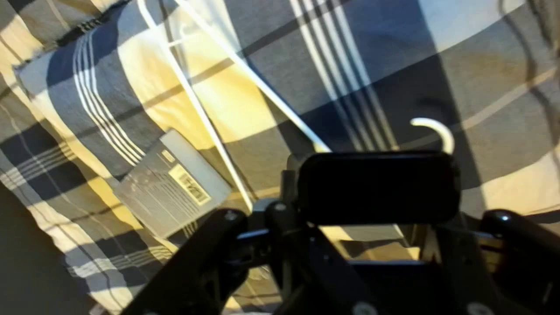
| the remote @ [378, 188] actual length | 51 millimeters |
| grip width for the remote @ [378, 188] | 23 millimeters |
